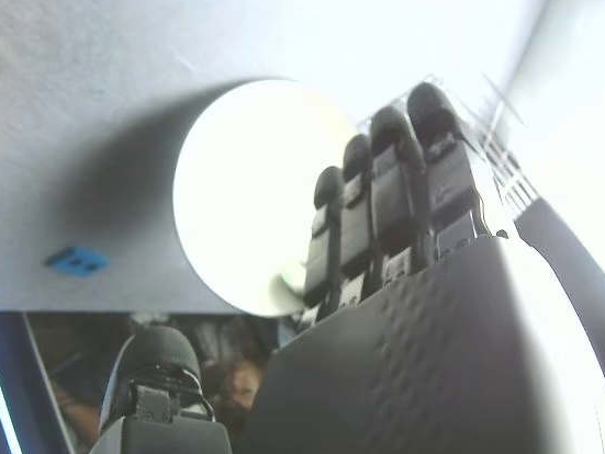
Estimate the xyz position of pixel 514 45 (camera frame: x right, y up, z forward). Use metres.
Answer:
(0.248, 0.214, 0.407)

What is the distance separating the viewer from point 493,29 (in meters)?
0.358

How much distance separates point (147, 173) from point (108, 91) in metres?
0.082

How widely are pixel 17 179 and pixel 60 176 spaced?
0.90 inches

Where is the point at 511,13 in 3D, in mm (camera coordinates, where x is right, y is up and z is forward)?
(210, 216, 351)

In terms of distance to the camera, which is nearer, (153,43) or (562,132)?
(153,43)

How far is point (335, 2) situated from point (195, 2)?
9.2 centimetres

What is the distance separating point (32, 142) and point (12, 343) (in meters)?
0.471

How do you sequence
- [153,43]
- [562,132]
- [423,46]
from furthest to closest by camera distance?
[562,132] → [423,46] → [153,43]

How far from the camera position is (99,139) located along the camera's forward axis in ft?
0.807

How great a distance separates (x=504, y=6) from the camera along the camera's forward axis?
334 mm

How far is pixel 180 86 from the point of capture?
0.791 feet

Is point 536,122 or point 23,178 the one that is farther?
point 536,122

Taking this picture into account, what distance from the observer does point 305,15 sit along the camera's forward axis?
0.241m

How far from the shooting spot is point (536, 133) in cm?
50.2

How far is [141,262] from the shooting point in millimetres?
403

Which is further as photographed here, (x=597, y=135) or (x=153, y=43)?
(x=597, y=135)

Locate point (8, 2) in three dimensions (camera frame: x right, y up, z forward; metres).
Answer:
(-0.121, 0.093, 0.164)

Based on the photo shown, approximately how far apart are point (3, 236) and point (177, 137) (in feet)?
0.455

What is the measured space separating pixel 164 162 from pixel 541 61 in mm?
450

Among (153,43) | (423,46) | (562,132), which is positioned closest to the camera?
(153,43)

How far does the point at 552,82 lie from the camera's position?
0.430 metres

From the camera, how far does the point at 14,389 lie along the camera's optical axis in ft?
1.677
